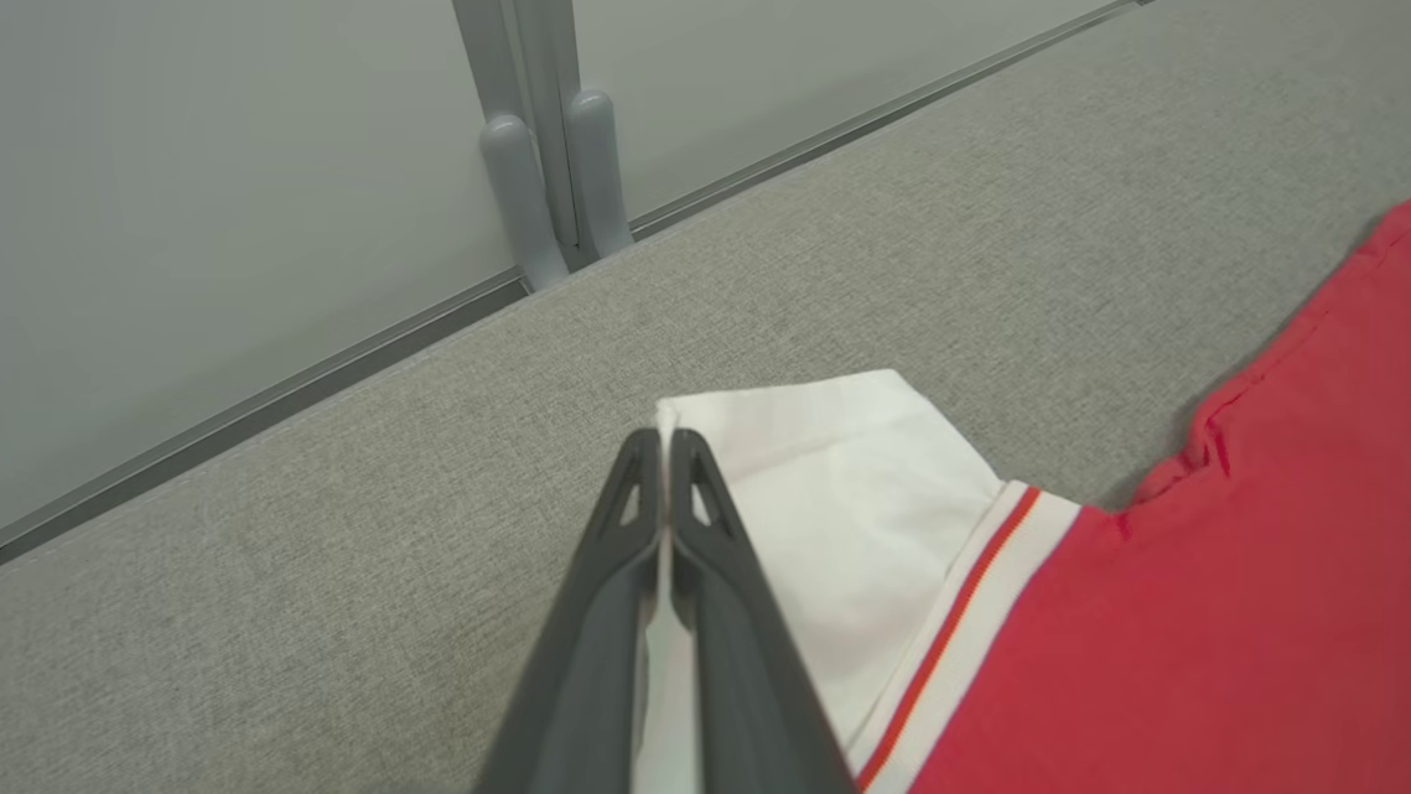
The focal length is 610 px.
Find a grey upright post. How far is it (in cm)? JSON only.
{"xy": [532, 65], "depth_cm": 42.2}
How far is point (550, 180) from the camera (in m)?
0.50
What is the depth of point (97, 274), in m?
0.37
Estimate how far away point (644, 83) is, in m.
0.47
